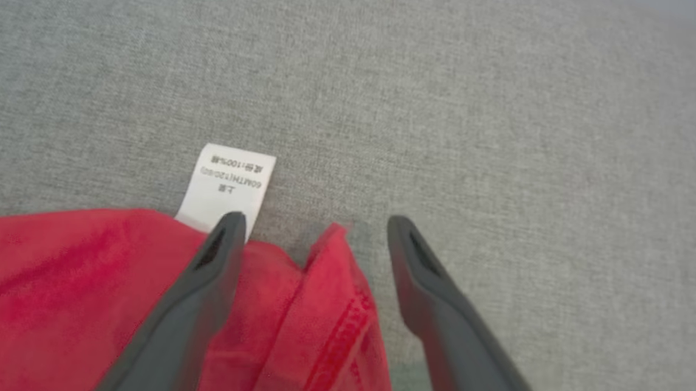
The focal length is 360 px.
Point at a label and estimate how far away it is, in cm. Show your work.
Position in the image: (229, 181)
Endpoints: (190, 178), (263, 202)
Size in pixels = √((263 - 190)² + (202 - 178)²) = 77 px
True size ≈ 2.5 cm
Distance = focal length · true size / size in pixels = 360 · 2.5 / 77 = 11.7 cm
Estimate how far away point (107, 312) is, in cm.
10.6
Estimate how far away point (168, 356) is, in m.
0.06
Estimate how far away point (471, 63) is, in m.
0.15
